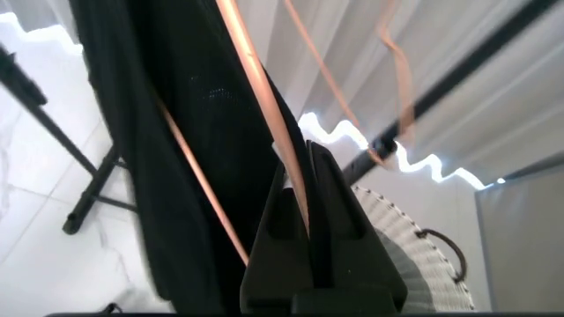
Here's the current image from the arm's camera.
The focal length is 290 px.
(1) Find the distance between the point at (402, 49) and the camera. Answer in centimetres. No need to be exact.
Solution: 93
(2) Between the point at (497, 300) and the point at (543, 53), which is at greater depth?
Solution: point at (497, 300)
(3) What distance is the point at (25, 235) from the camera at (centimetres)? No need to be exact.
Solution: 90
(4) what is distance of the point at (550, 37) to the camera
Answer in centimetres. No need to be exact.
Solution: 76
(5) Please tell me the depth of the point at (490, 191) as seen from the camera. Answer in centimetres. No need to be exact.
Solution: 133
(6) Say how far the point at (25, 235) is from the point at (550, 37). Answer in centimetres. No need to be exact.
Solution: 165
(7) Depth of the point at (286, 60) from the viewer (centimetres)? No need to be exact.
Solution: 108
